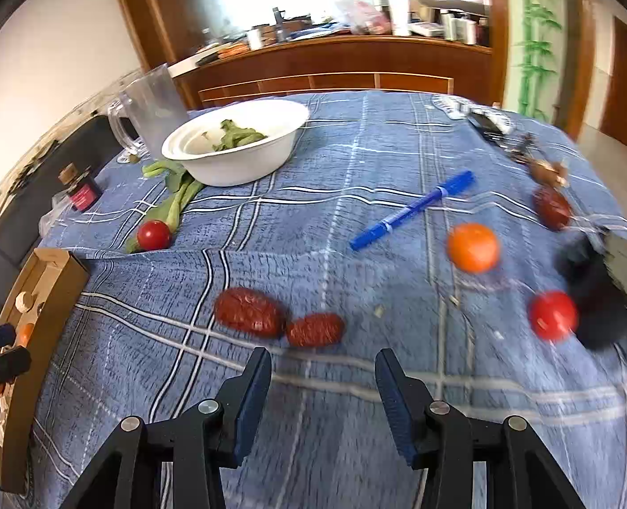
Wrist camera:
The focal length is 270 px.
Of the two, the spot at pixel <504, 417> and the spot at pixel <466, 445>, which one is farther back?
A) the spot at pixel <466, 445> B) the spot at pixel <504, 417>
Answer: B
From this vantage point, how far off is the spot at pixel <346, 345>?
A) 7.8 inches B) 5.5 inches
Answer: B
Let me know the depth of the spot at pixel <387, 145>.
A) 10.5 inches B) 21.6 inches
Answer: A
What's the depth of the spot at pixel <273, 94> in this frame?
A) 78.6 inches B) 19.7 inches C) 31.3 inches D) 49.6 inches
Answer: C
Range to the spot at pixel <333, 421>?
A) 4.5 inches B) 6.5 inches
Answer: A
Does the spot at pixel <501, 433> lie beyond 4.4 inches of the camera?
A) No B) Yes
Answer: A
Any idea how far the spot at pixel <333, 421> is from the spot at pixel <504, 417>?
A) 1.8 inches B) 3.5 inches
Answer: B
